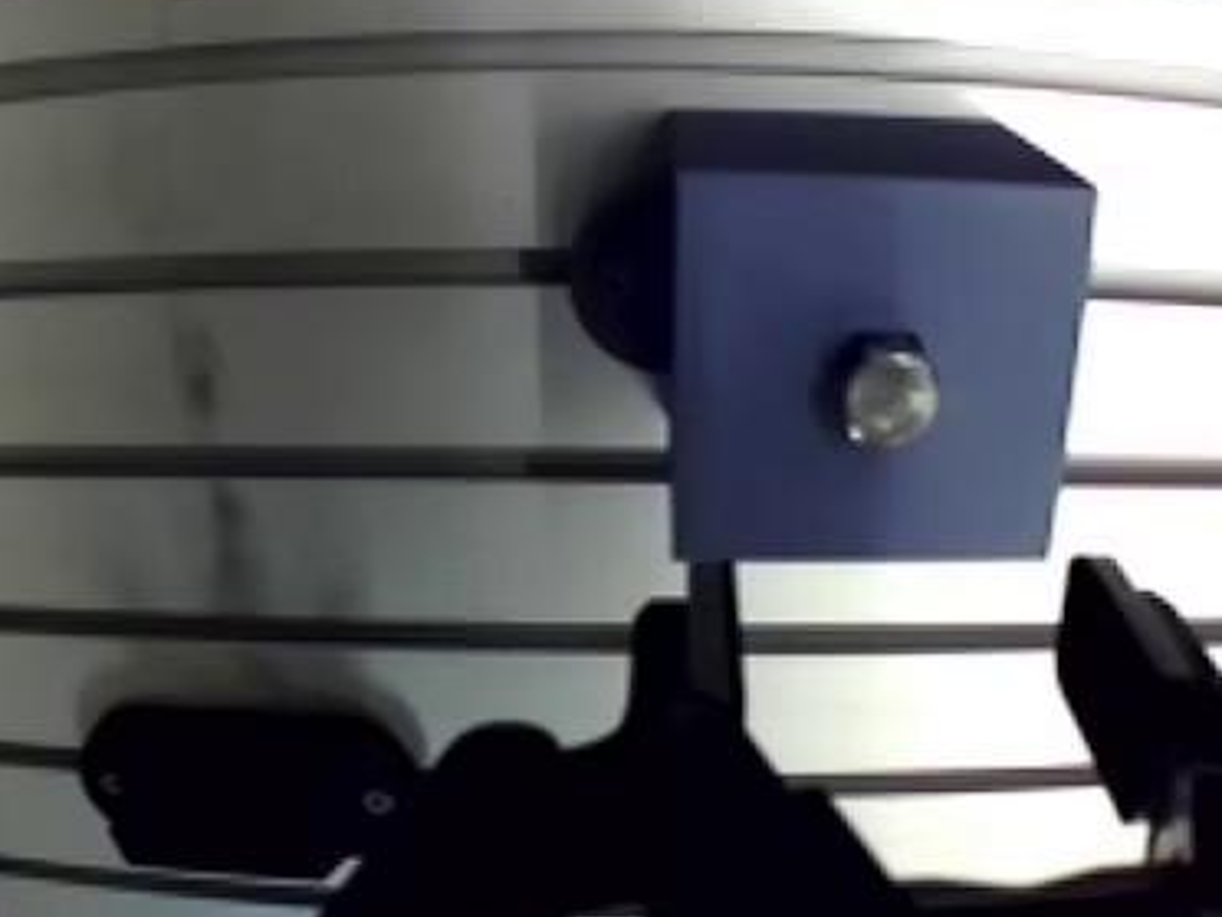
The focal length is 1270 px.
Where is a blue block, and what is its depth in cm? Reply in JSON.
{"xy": [862, 225], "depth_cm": 21.2}
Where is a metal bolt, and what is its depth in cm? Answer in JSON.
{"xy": [895, 396], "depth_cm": 21.8}
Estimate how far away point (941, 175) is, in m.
0.213
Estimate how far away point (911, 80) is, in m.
0.269
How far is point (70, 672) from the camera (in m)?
0.334
